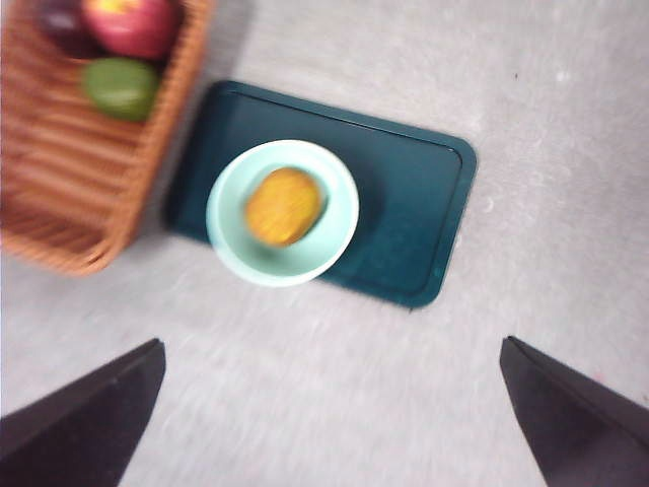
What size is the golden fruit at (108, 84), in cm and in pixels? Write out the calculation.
Physical size ≈ 6.6 cm
Edges: (83, 78), (155, 96)
Size in pixels = √((155 - 83)² + (96 - 78)²) = 74 px
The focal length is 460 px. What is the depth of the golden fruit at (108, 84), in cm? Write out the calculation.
Depth = focal length × physical size / size in pixels = 460 × 6.6 / 74 = 41.0 cm
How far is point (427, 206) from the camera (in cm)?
41.1
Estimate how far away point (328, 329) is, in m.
0.406
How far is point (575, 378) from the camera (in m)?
0.096
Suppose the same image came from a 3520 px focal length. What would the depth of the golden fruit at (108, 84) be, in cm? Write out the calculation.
Depth = focal length × physical size / size in pixels = 3520 × 6.6 / 74 = 313.9 cm
